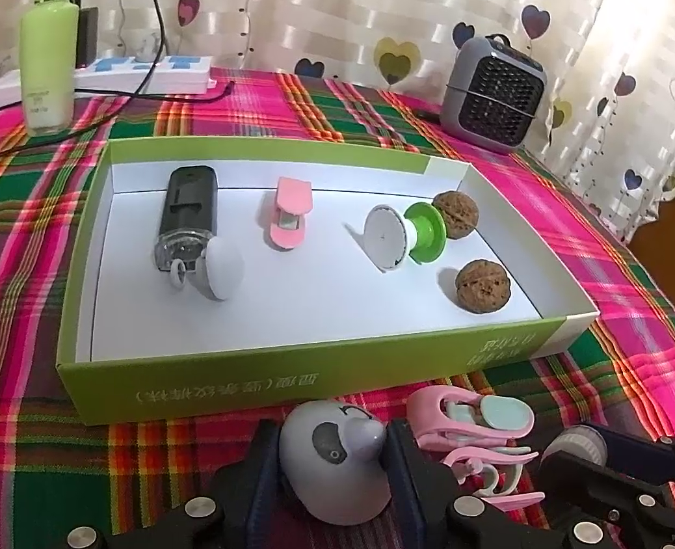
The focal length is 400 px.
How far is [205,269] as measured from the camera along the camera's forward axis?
6.09 inches

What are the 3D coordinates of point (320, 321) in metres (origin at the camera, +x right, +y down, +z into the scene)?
(-0.007, 0.020, 0.173)

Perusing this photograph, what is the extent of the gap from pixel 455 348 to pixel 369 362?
3.7 centimetres

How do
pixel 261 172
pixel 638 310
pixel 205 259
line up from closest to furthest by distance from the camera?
pixel 205 259 → pixel 261 172 → pixel 638 310

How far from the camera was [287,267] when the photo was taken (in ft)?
0.633

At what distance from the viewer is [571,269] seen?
28.8cm

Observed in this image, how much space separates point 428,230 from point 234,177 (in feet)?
0.375

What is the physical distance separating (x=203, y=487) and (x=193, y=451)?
13 mm

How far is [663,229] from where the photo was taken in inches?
31.40

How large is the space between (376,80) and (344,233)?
44.6cm

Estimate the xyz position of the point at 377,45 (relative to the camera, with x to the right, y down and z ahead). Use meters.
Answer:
(0.060, -0.347, 0.533)

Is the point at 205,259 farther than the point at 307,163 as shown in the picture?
No

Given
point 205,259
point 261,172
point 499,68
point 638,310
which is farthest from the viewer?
point 499,68

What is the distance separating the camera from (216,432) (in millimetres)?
123

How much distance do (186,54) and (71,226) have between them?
38.7cm

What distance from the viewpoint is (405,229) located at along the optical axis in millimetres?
190

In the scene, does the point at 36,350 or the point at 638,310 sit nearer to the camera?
the point at 36,350

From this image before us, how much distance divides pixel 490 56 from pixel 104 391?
1.516 ft

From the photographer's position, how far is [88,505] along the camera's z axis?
3.58 inches

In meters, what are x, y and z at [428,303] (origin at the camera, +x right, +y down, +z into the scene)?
(0.047, 0.014, 0.202)

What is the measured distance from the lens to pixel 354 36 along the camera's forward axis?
0.507 meters

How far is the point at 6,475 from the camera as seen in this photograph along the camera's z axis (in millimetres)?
86
